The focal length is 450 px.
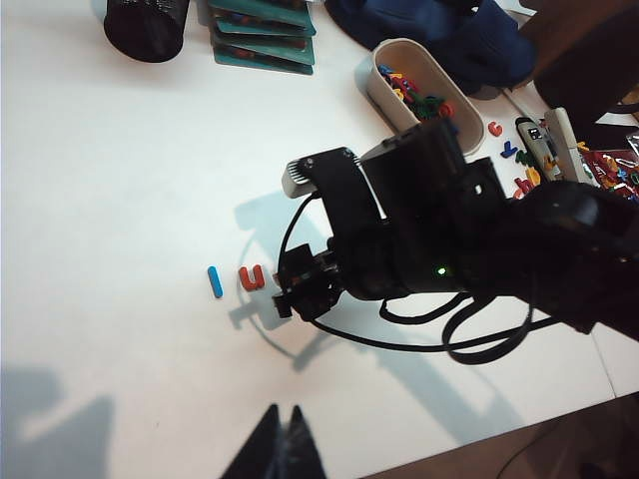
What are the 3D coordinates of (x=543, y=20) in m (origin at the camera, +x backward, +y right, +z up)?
(-0.689, 0.326, 0.334)

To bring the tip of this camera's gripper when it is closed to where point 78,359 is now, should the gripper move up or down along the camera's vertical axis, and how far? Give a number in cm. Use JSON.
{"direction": "down", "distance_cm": 5.9}

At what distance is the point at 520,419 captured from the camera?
52.3 cm

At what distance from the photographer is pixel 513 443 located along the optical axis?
139.2 cm

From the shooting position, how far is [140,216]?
0.437m

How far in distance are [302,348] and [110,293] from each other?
0.183 metres

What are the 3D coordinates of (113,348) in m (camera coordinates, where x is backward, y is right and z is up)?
(-0.384, -0.181, -0.091)

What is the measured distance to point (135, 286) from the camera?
410 mm

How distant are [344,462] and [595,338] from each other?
0.412 m

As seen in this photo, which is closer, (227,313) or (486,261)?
(486,261)

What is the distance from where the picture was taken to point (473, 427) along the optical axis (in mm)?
494

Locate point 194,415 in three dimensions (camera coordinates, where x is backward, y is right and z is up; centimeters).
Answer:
(-38.9, -11.4, -14.9)

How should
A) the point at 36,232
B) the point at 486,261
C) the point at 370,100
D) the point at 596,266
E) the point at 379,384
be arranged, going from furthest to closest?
the point at 370,100
the point at 379,384
the point at 36,232
the point at 486,261
the point at 596,266

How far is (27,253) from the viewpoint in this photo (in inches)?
15.18

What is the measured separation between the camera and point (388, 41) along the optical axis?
61.4cm

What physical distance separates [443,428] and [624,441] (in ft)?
4.946

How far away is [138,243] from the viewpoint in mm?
426

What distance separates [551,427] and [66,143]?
1.584 meters

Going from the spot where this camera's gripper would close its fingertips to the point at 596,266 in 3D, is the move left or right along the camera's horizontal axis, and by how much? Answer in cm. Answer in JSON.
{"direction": "right", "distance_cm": 13.7}

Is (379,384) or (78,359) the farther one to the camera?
(379,384)

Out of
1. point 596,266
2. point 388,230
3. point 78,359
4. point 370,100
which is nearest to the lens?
point 596,266

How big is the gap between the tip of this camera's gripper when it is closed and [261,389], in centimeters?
34.3

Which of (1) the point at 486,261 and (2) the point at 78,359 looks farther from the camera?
(2) the point at 78,359

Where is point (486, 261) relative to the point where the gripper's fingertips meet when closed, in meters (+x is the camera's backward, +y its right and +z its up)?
(-0.158, 0.098, 0.026)

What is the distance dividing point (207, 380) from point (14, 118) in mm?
303

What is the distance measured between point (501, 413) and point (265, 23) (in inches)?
21.26

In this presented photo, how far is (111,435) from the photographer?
0.360 meters
